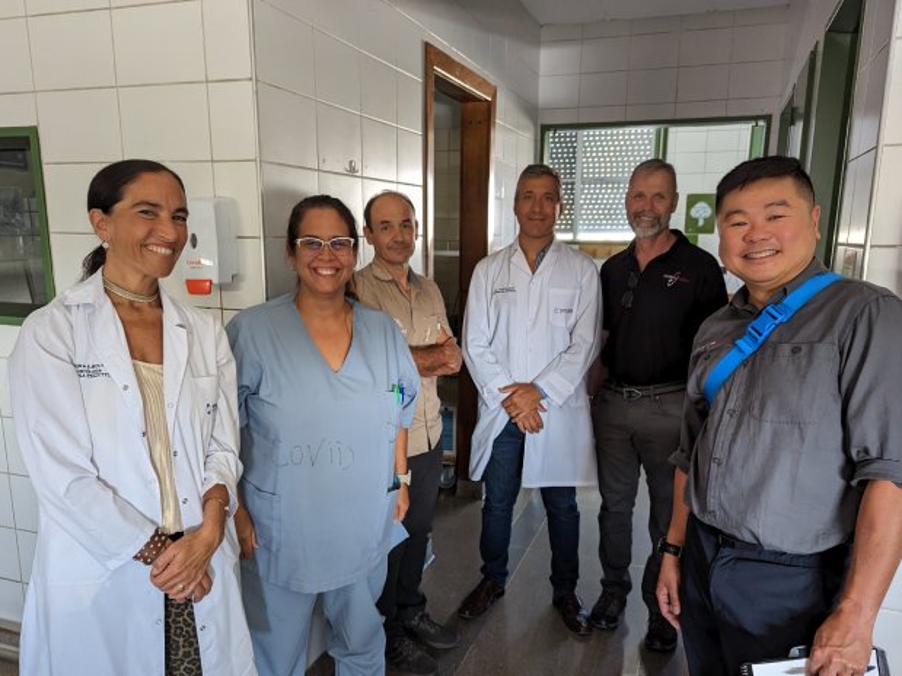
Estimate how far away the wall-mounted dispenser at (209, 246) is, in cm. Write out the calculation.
Endpoints: (207, 197), (207, 295)
Real size ≈ 26.7 cm
Size in pixels = 295 − 197 = 98 px
Focal length ≈ 680 px
Depth = focal length × real size / size in pixels = 680 × 26.7 / 98 = 185.3 cm
